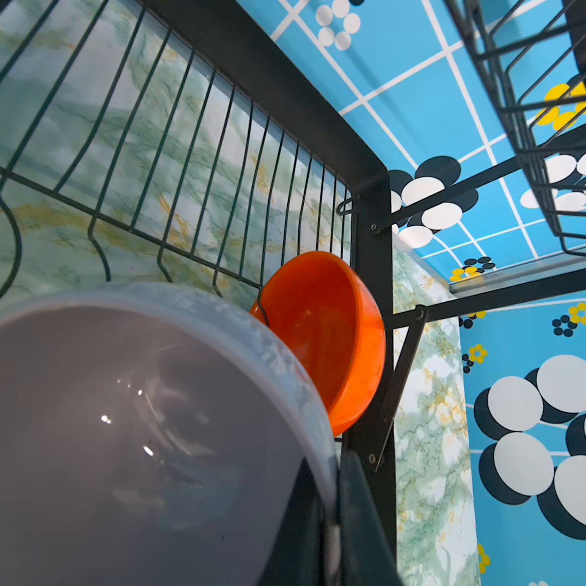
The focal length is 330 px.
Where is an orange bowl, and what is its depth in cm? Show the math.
Position in the image: (319, 303)
Edge pixels: (290, 261), (372, 397)
Span in pixels = sqrt((372 - 290)^2 + (397 - 261)^2) = 159 px
Actual span ≈ 9.9 cm
Depth = focal length * actual span / span in pixels = 330 * 9.9 / 159 = 20.5 cm
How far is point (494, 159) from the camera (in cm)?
38.1
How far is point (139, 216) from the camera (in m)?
0.210
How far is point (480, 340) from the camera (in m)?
0.574
